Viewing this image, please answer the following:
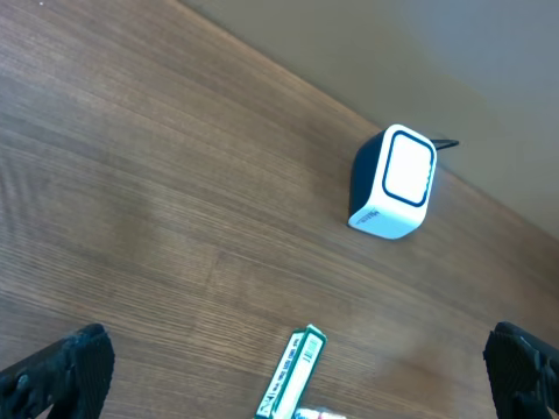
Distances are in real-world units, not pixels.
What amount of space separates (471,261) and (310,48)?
0.40m

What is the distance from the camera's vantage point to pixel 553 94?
467 millimetres

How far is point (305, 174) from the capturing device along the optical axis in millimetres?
476

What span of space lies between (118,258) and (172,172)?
0.10 metres

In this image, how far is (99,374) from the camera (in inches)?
3.64

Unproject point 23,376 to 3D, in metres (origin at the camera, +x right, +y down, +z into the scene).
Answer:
(-0.046, 0.030, 0.070)

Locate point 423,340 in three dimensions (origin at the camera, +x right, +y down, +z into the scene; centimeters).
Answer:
(18.5, 16.8, 47.3)

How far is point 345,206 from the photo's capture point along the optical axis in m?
0.49

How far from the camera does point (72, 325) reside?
0.31 metres

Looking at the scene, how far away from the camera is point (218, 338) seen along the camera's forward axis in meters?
0.36

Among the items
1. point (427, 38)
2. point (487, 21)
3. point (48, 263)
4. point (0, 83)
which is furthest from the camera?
point (427, 38)

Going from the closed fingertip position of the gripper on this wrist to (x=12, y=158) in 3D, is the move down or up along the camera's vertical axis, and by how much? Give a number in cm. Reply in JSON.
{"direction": "up", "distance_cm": 7.7}

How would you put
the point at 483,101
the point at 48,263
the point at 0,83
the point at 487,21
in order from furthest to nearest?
the point at 483,101 → the point at 487,21 → the point at 0,83 → the point at 48,263

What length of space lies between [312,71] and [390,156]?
6.89 inches

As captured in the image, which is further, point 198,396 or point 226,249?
point 226,249

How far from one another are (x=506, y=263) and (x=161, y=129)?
0.58 metres

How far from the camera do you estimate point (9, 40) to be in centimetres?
36.5

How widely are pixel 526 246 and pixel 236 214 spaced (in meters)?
0.56

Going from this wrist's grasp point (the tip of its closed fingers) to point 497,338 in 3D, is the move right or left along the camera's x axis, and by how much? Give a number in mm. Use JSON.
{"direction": "right", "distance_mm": 48}

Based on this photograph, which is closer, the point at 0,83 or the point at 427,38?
the point at 0,83

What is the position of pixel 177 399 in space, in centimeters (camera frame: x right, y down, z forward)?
(-8.7, 16.2, 32.5)

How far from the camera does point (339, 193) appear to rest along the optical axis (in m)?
0.49

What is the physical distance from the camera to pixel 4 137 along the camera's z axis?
1.099 feet

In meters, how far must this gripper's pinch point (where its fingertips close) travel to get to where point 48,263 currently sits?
0.29

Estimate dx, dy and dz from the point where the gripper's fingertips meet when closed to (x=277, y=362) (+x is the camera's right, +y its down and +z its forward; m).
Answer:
(-0.006, 0.119, 0.281)

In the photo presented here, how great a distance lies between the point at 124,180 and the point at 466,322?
0.48 metres

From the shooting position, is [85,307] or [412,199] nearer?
[85,307]
